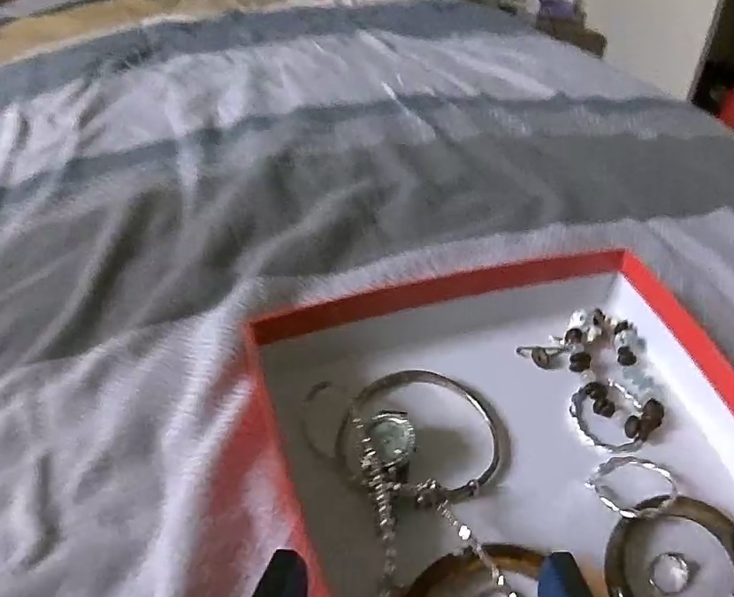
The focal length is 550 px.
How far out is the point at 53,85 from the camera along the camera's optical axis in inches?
26.08

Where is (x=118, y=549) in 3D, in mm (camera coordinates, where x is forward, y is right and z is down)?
(178, -99, 90)

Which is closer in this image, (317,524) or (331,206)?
(317,524)

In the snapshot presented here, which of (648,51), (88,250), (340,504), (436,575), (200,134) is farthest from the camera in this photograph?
(648,51)

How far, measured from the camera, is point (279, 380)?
0.243 metres

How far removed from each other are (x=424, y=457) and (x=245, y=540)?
82mm

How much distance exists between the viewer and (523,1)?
1654 mm

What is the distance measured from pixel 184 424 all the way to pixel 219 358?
0.123ft

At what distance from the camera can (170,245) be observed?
0.325 m

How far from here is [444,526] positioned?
0.195m

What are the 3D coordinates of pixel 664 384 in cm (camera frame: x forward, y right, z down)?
(25.2, 15.4, 3.9)

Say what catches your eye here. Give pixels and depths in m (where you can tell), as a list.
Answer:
- red box (436,291): 0.254 m
- striped duvet (56,218): 0.358 m
- beaded bracelet (623,408)
- watch (384,434): 0.226 m

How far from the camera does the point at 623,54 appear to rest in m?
1.496

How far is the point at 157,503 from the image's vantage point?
195mm

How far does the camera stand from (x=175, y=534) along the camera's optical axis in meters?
0.180

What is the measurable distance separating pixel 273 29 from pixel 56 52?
41.6 centimetres

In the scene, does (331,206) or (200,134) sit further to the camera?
(200,134)

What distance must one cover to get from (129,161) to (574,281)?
36.3 centimetres
